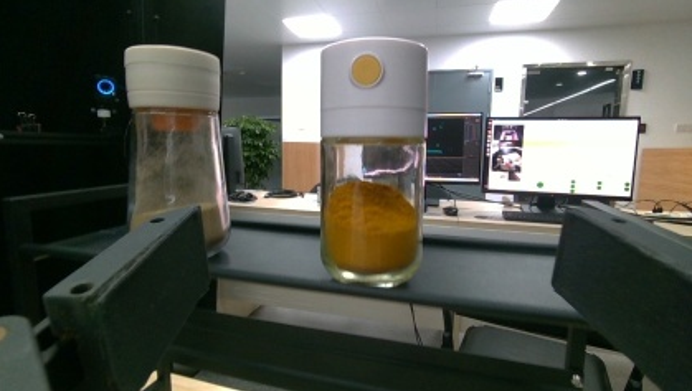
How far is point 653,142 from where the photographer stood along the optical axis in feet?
12.31

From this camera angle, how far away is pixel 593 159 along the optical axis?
1.53 m

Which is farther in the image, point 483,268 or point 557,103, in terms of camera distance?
point 557,103

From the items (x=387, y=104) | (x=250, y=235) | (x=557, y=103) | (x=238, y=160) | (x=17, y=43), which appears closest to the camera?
(x=387, y=104)

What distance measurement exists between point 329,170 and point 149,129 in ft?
0.41

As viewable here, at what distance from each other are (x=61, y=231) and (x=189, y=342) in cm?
128.4

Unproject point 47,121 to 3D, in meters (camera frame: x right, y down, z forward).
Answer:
(-1.020, -0.254, 1.218)

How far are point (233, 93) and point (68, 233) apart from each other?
3880mm

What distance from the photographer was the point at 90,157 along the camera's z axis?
134.7 cm

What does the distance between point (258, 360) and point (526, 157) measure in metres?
1.64

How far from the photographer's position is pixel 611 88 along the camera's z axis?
9.842ft

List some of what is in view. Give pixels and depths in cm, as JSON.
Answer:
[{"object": "brown jar", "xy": [174, 162], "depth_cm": 23.0}, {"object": "orange jar", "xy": [374, 220], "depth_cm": 18.7}]

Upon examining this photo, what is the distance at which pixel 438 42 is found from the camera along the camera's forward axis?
3.91 m

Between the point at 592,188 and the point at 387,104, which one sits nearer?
the point at 387,104

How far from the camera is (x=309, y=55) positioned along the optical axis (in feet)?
14.02

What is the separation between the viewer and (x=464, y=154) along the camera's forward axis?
1771 mm

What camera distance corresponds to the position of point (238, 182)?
2.28 m

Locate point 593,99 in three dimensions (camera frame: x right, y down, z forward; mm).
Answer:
(2120, -821, 3043)
